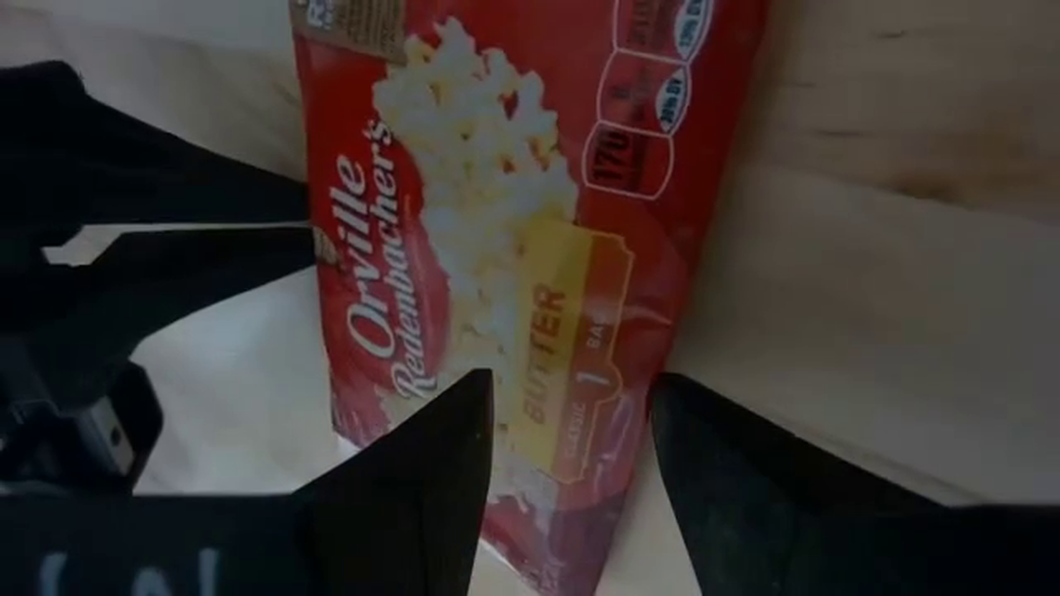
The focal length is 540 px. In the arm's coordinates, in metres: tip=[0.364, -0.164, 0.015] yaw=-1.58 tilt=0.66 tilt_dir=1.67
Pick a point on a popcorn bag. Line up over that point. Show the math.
Popcorn bag: pixel (520, 123)
Going straight down, the gripper lands at: (603, 380)
Gap right in the image: about -0.018 m
Gap up in the image: about 0.052 m
Image right, in the arm's axes = (cos(yaw), sin(yaw)) = (cos(-1.58), sin(-1.58)) = (-0.009, -1.000)
Image up, in the arm's axes = (-sin(yaw), cos(yaw)) = (1.000, -0.009)
Move = gap right * image right + gap up * image up = -0.018 * (-0.009, -1.000) + 0.052 * (1.000, -0.009) = (0.052, 0.018) m
New position = tip + move = (0.364, -0.164) + (0.052, 0.018) = (0.416, -0.146) m
Distance to move = sqrt(0.052^2 + 0.018^2) = 0.055 m
Lined up before moving (within 0.02 m)? 0.055 >= 0.02, so no
